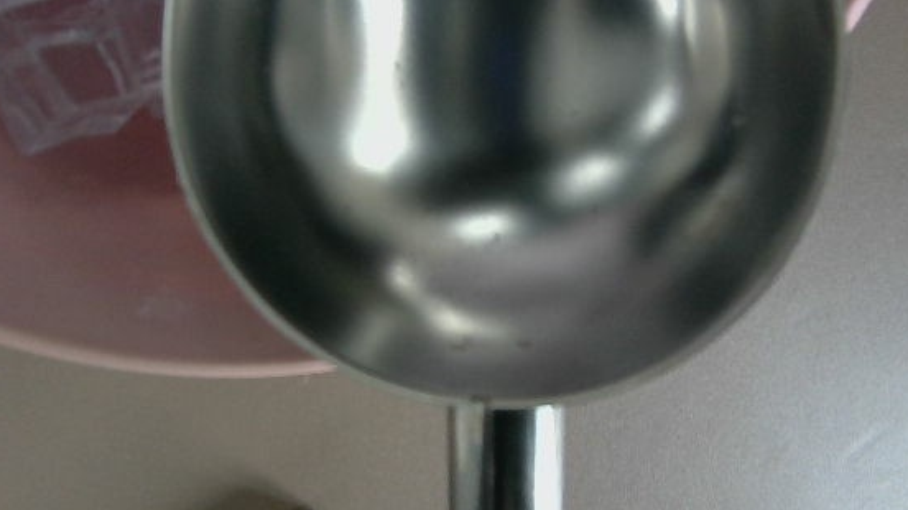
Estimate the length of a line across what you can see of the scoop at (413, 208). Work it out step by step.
Real span ≈ 9.8 cm
Edge pixels: (193, 208), (806, 208)
Apparent span = 806 - 193 = 613 px
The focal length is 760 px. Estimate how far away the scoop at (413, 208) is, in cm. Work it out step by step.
Depth = focal length * real span / apparent span = 760 * 9.8 / 613 = 12.2 cm
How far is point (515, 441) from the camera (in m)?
0.102
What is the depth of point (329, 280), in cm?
11.8
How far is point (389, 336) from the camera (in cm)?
11.4
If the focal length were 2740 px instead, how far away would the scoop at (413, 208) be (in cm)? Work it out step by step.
Depth = focal length * real span / apparent span = 2740 * 9.8 / 613 = 43.8 cm
